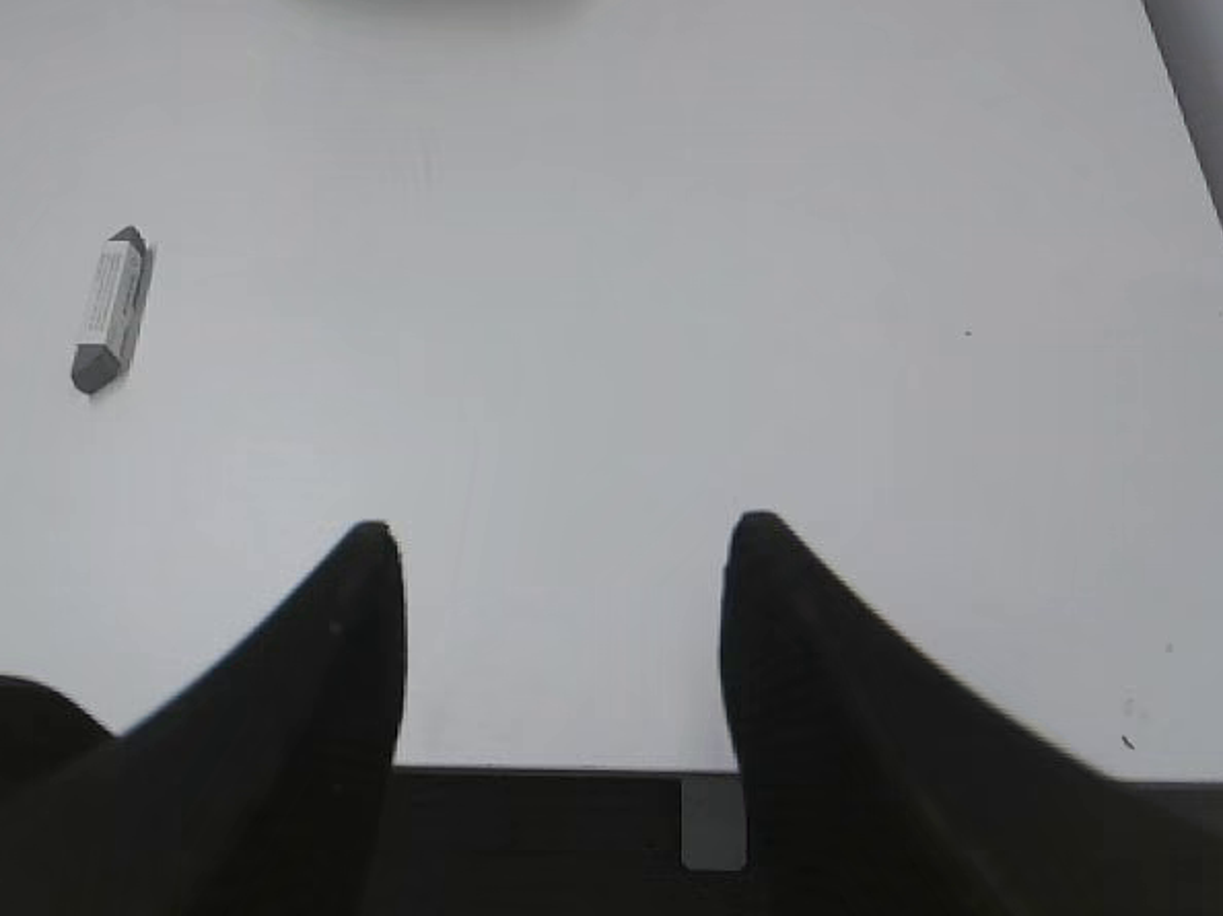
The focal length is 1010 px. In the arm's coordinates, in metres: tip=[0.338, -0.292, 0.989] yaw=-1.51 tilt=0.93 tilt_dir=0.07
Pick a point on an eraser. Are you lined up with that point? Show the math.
Eraser: pixel (110, 311)
Going straight down, the gripper lands at: (567, 809)
Error right in the picture ≈ -0.159 m
Error up in the picture ≈ 0.163 m
Picture right, in the arm's axes = (cos(yaw), sin(yaw)) = (cos(-1.51), sin(-1.51)) = (0.061, -0.998)
Picture up, in the arm's axes = (-sin(yaw), cos(yaw)) = (0.998, 0.061)
Move = error right × picture right + error up × picture up = -0.159 × (0.061, -0.998) + 0.163 × (0.998, 0.061) = (0.153, 0.169) m
Goal = tip + move = (0.338, -0.292) + (0.153, 0.169) = (0.491, -0.123) m
Distance to move = √(0.153² + 0.169²) = 0.228 m
Lined up (within 0.02 m)? 0.228 ≥ 0.02, so no
